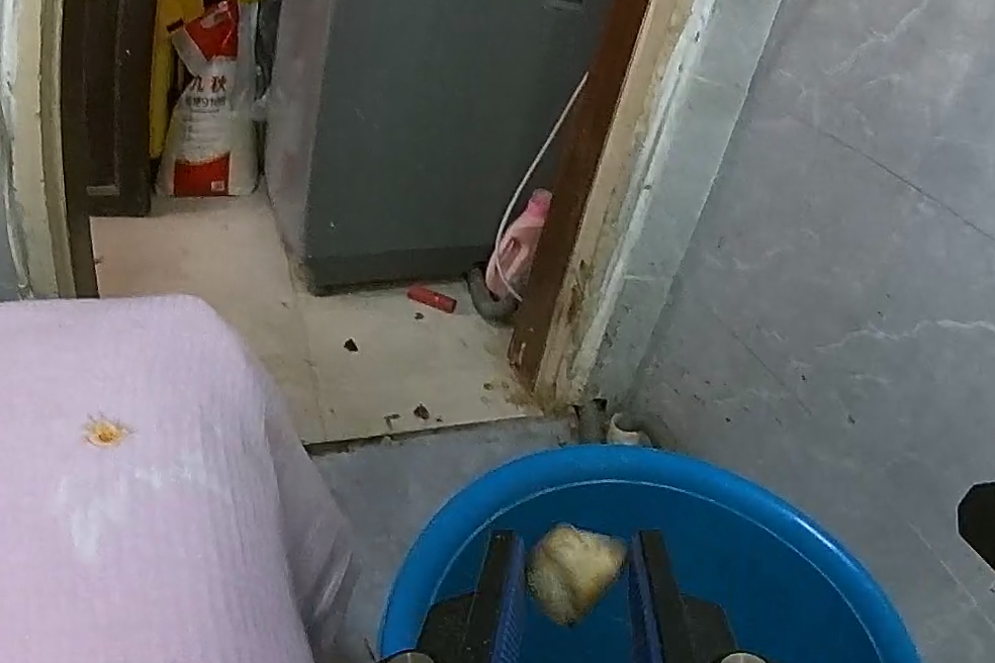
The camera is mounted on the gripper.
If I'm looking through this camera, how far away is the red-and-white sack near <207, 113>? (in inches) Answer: roughly 45.0 inches
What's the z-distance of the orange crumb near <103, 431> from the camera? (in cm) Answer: roughly 14.4 centimeters
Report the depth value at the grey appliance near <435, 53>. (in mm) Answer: roughly 872 millimeters
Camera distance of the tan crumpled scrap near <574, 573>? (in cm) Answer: roughly 12.0 centimeters
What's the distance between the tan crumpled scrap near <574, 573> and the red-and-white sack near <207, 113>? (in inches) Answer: roughly 58.3 inches
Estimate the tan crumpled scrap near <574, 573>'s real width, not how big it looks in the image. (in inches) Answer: roughly 0.7 inches
